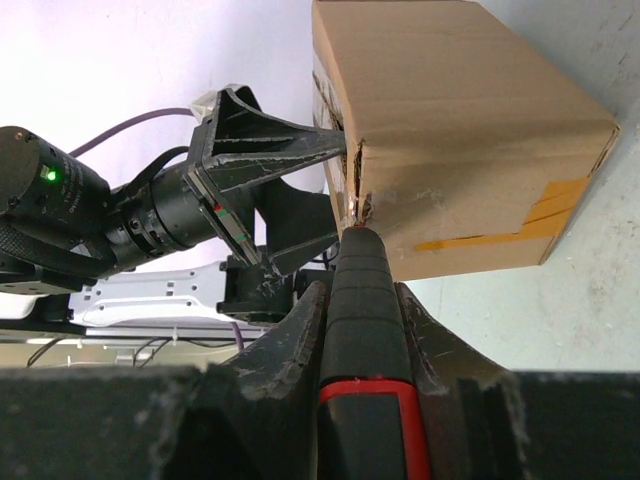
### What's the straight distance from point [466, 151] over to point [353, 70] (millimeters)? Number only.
74

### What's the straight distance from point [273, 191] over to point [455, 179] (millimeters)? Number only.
163

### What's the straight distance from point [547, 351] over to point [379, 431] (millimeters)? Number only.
200

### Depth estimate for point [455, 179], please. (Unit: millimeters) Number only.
183

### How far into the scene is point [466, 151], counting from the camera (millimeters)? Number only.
172

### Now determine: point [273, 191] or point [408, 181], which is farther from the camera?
point [273, 191]

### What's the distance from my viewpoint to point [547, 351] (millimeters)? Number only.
231

